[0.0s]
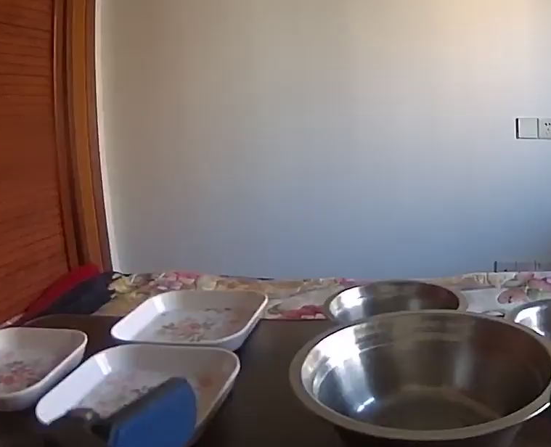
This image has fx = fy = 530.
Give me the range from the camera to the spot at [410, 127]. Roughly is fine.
~2.1 meters

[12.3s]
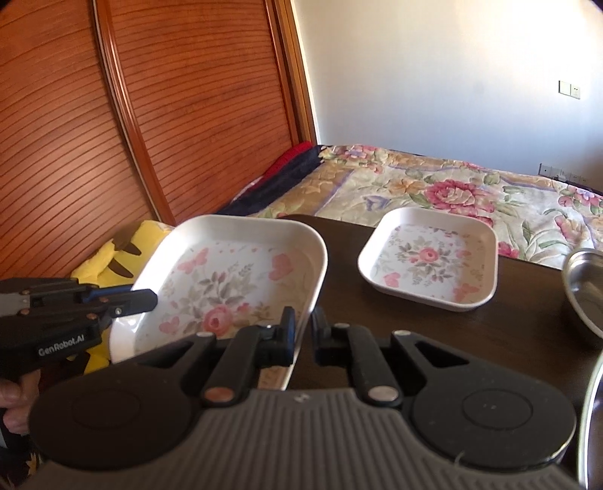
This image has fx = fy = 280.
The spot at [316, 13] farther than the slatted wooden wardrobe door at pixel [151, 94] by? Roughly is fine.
~0.9 meters

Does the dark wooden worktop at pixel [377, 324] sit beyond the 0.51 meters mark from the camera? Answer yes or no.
No

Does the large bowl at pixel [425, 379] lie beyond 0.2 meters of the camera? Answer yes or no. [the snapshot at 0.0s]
Yes

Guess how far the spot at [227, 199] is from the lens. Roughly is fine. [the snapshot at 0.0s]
~2.4 meters

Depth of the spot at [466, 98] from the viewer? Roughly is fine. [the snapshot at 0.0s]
~2.1 meters

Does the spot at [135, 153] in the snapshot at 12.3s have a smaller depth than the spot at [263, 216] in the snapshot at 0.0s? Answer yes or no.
Yes

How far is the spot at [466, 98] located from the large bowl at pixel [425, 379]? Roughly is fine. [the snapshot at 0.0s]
~1.9 meters

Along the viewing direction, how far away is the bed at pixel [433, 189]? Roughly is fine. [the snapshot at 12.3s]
~0.9 meters

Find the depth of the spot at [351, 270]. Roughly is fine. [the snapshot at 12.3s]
~0.3 meters

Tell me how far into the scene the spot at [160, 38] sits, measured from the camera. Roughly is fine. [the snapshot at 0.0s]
~2.4 meters

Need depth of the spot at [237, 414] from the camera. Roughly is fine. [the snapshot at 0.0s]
~0.4 meters

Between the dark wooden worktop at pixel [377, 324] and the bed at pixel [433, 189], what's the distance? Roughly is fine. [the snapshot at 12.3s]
~0.9 meters

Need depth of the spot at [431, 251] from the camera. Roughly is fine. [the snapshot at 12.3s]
~0.3 meters

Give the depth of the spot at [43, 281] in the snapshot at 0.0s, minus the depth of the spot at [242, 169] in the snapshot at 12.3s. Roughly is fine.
0.4 meters

